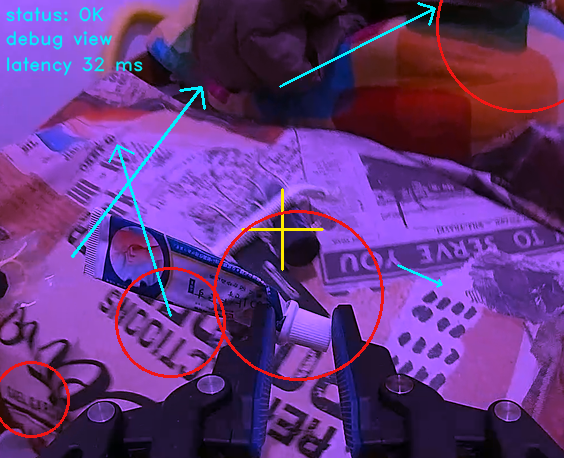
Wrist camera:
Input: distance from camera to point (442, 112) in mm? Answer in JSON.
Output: {"value_mm": 331}
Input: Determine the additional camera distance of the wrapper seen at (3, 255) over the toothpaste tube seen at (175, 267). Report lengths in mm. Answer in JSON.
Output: {"value_mm": 215}
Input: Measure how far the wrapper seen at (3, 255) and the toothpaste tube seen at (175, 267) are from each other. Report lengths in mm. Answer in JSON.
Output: {"value_mm": 373}
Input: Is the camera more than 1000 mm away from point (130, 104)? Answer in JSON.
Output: {"value": false}
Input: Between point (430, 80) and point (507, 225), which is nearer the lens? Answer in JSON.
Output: {"value": "point (507, 225)"}
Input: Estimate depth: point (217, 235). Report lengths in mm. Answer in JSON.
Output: {"value_mm": 291}
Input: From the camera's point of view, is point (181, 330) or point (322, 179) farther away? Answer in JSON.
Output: {"value": "point (322, 179)"}
